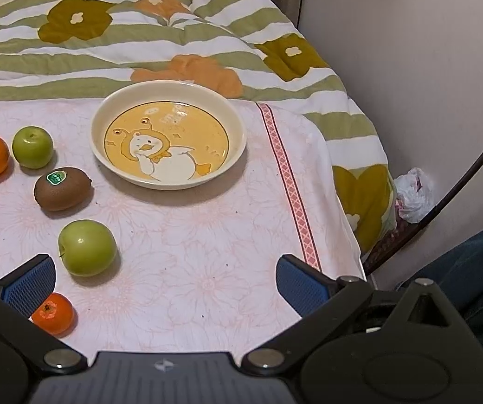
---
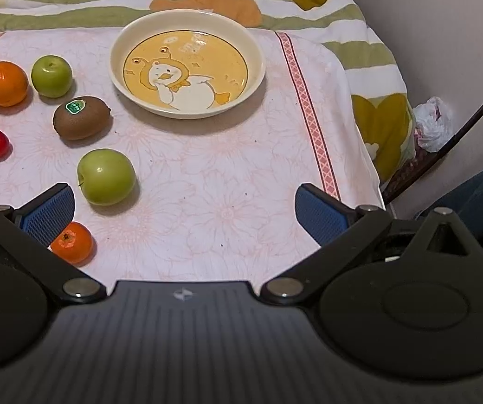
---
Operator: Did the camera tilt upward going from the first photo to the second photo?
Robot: no
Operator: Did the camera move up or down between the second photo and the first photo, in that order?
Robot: up
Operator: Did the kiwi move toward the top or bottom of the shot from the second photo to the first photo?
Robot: bottom
